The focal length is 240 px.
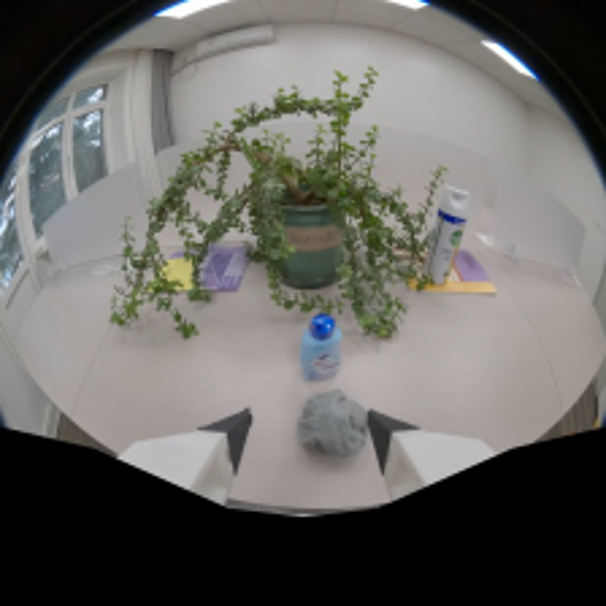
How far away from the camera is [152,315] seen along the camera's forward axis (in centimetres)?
42.9

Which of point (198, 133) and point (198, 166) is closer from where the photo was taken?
point (198, 166)

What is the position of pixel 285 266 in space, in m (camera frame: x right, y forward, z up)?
(-0.034, 0.450, 0.073)

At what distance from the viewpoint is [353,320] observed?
39.9cm

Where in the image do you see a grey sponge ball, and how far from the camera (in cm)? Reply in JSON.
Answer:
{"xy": [331, 420], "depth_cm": 22.4}

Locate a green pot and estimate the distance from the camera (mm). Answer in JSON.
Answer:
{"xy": [312, 244], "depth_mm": 395}

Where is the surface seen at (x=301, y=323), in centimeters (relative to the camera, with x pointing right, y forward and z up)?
(-0.3, 40.1, -3.2)

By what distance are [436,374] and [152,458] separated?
362 mm

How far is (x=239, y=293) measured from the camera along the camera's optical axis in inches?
18.38

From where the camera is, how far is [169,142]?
1.400 meters

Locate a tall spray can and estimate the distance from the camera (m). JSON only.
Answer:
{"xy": [447, 234], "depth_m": 0.375}

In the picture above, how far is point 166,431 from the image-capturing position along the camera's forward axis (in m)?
0.255

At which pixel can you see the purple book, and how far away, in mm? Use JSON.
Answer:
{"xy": [225, 266], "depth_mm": 540}

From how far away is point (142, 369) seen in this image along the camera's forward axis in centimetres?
33.0

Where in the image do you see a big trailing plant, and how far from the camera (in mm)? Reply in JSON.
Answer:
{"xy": [290, 182], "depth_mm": 384}

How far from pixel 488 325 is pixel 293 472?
0.436m

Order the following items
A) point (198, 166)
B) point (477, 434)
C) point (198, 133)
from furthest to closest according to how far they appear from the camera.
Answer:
point (198, 133) → point (198, 166) → point (477, 434)

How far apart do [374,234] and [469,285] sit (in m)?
0.280

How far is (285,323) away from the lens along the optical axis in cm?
40.3

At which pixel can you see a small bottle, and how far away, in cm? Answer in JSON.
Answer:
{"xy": [320, 347], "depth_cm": 26.5}

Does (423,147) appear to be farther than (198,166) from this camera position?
Yes

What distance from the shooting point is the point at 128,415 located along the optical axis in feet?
0.863

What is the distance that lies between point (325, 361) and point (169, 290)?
280 mm
